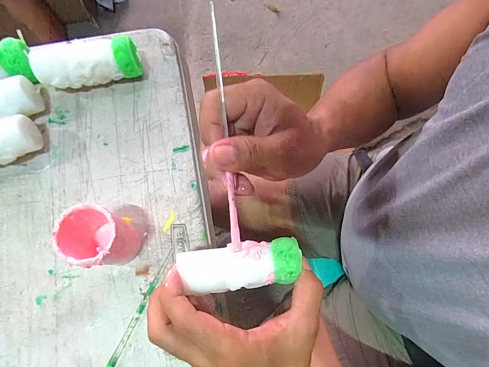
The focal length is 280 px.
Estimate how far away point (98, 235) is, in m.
0.231
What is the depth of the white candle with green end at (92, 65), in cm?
30.3
